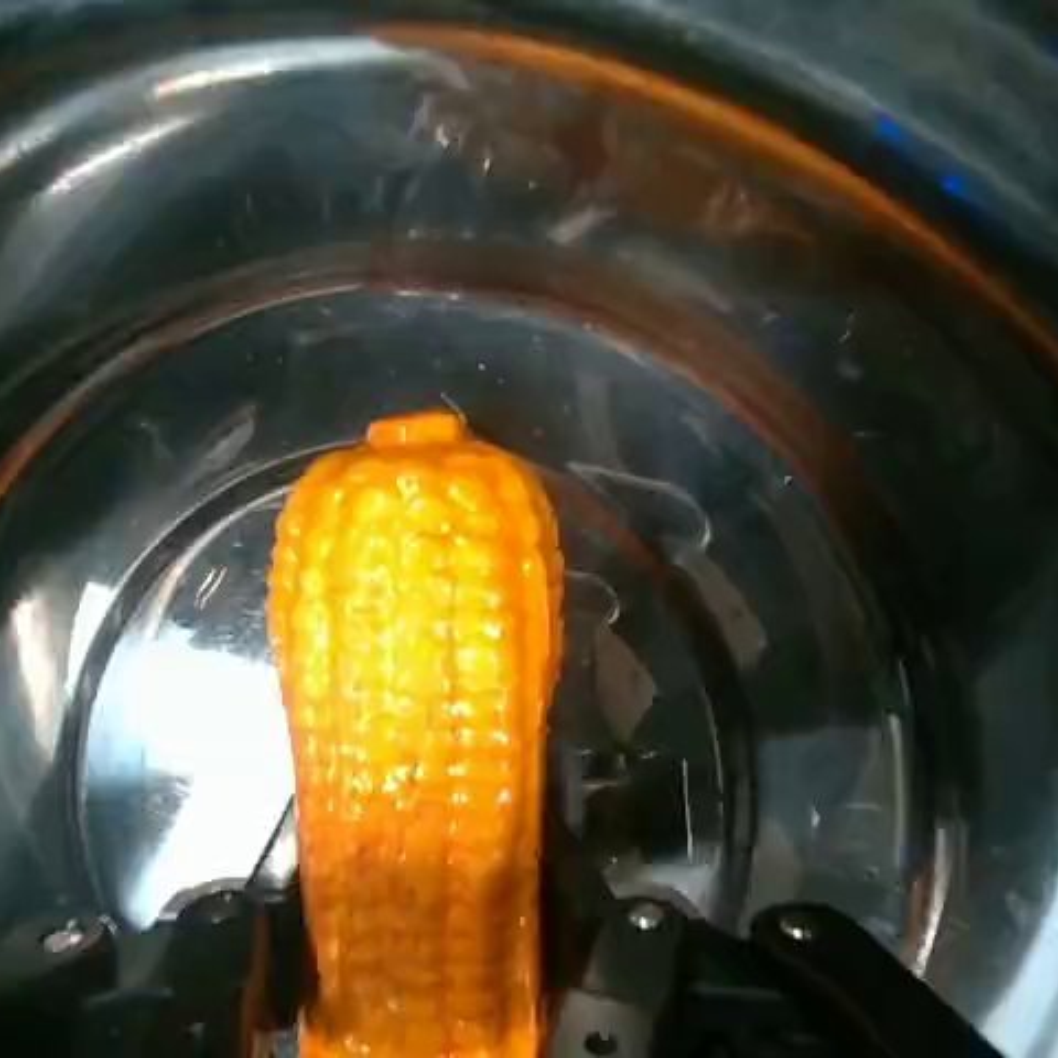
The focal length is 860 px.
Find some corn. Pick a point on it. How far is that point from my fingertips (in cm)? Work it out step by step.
Where the fingertips would meet: pixel (432, 831), depth ≈ 15.6 cm
Corn: pixel (415, 571), depth ≈ 11.9 cm
Ahead = object depth - fingertip depth = 11.9 - 15.6 = -3.7 cm
Right of the fingertips ≈ 0.0 cm
Down from the fingertips ≈ -4.9 cm
Distance = √(ahead² + right² + down²) = √((-3.7)² + 0.0² + (-4.9)²) = 6.1 cm
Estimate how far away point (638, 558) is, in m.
0.176
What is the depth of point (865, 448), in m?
0.168
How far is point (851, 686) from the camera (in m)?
0.174
